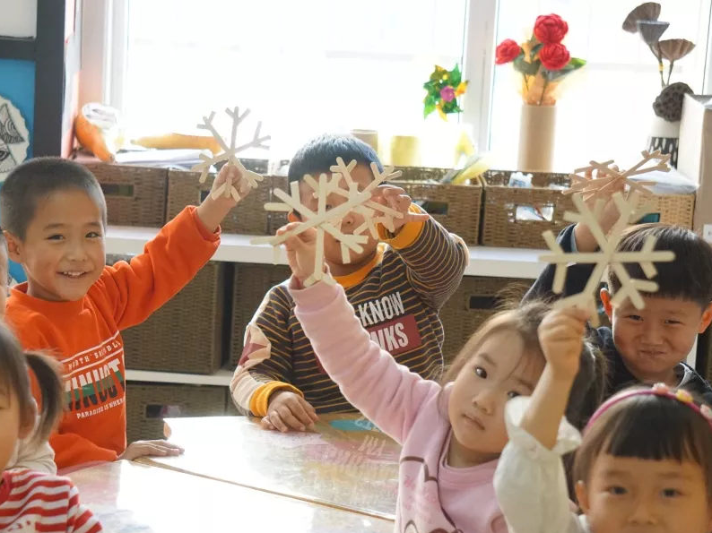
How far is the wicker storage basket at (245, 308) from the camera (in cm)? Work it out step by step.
Edges: (240, 262), (232, 369)
Physical size ≈ 29.8 cm
Size in the image = √((240 − 232)² + (369 − 262)²) = 107 px
Focal length ≈ 1130 px
Depth = focal length × physical size ÷ size in the image = 1130 × 29.8 ÷ 107 = 314.7 cm
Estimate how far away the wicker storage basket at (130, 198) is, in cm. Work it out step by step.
Edges: (88, 169), (167, 169)
Physical size ≈ 22.2 cm
Size in the image = 167 − 88 = 79 px
Depth = focal length × physical size ÷ size in the image = 1130 × 22.2 ÷ 79 = 317.5 cm
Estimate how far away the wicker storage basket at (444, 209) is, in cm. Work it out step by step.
Edges: (400, 167), (480, 225)
Physical size ≈ 27.3 cm
Size in the image = √((480 − 400)² + (225 − 167)²) = 99 px
Depth = focal length × physical size ÷ size in the image = 1130 × 27.3 ÷ 99 = 311.6 cm
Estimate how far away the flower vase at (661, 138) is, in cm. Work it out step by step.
Edges: (680, 122), (670, 165)
Physical size ≈ 13.3 cm
Size in the image = √((680 − 670)² + (165 − 122)²) = 44 px
Depth = focal length × physical size ÷ size in the image = 1130 × 13.3 ÷ 44 = 341.6 cm
